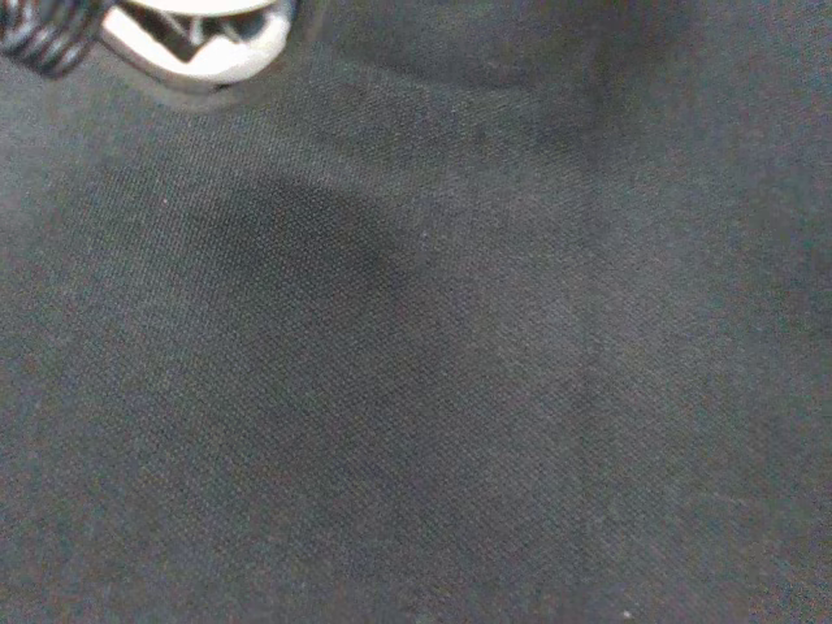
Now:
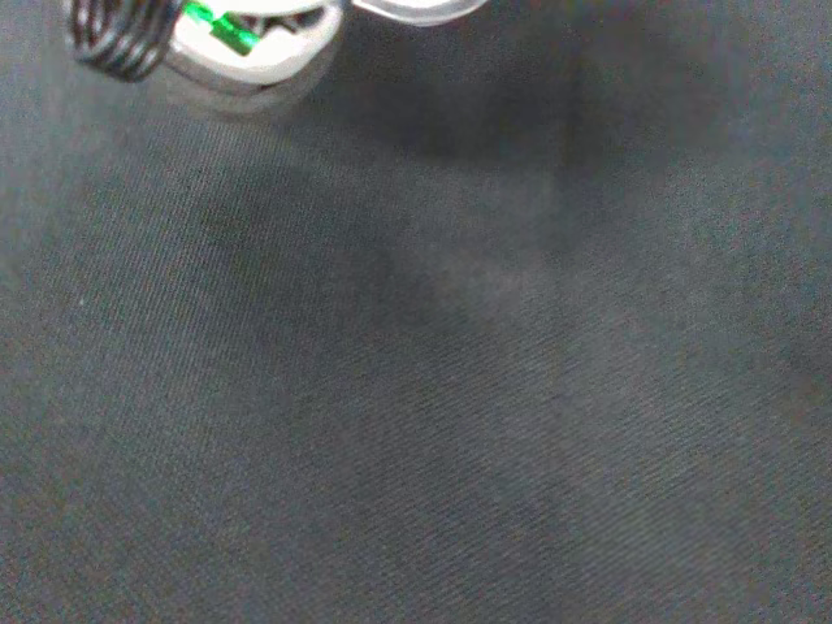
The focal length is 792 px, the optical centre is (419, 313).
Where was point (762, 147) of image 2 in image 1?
[785, 63]
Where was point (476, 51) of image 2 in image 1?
out of view
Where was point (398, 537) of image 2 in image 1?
[448, 406]
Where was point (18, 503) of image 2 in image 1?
[119, 373]
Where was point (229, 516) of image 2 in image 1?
[301, 386]
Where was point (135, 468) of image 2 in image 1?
[219, 345]
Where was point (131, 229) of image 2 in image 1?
[204, 138]
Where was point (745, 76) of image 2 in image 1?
out of view
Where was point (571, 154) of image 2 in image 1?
[605, 69]
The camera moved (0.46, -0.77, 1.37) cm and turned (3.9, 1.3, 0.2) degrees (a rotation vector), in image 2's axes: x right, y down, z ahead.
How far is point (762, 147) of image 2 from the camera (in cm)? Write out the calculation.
Match in image 1: (785, 63)
Lens distortion: small
Without the rotation = (785, 63) rotated by (-3.9, -1.3, -0.2) degrees = (756, 122)
Parallax in y = 122 − 147 = -25 px
Pixels from centre = 122 − 313 = -191 px
Depth = (focal length × move down − pixels from centre × move ahead) ÷ parallax = (792 × (-0.77) − (-191) × 1.37) ÷ (-25) = (-609.84 − (-261.67)) ÷ (-25) = -348.17 ÷ (-25) = 13.9 cm
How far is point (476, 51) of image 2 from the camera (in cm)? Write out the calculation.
Match in image 1: out of view, so can't triangulate
Estimated depth ≈ 15.1 cm
